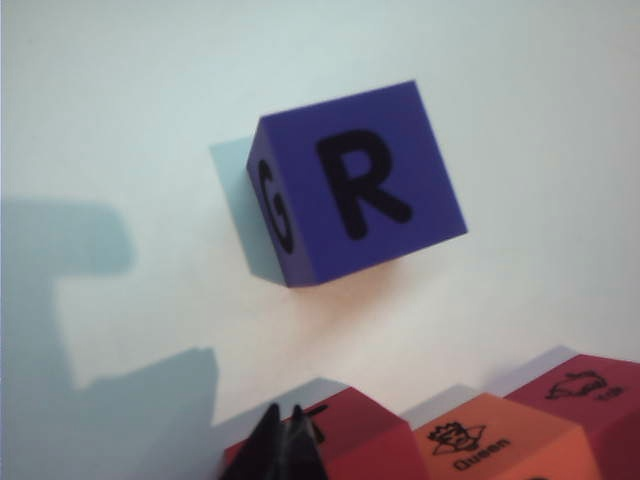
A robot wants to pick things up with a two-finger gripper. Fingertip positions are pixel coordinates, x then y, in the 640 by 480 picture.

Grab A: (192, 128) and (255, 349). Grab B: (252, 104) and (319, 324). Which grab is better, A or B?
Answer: B

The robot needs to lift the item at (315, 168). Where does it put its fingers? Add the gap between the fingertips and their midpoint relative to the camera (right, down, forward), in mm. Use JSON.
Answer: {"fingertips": [[306, 98], [381, 296]], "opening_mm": 77, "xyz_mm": [5, -16, 164]}

